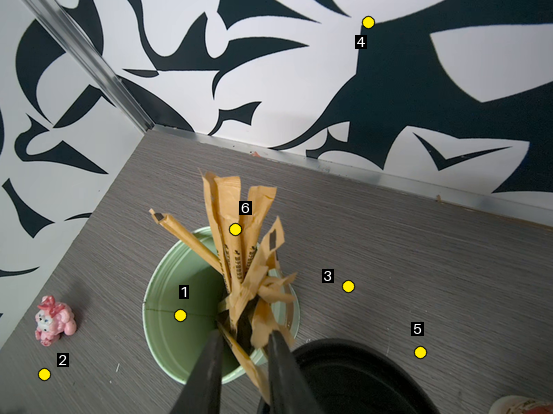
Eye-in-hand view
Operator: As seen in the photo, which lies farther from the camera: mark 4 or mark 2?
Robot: Mark 2.
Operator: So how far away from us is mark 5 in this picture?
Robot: Approximately 26.4 centimetres.
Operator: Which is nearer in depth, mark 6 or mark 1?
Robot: Mark 6.
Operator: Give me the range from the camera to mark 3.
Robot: Approximately 30.3 centimetres.
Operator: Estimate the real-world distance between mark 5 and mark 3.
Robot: Approximately 8.8 centimetres.
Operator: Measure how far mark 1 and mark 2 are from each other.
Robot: Approximately 34.1 centimetres.
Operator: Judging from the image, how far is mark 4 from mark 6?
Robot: Approximately 21.4 centimetres.
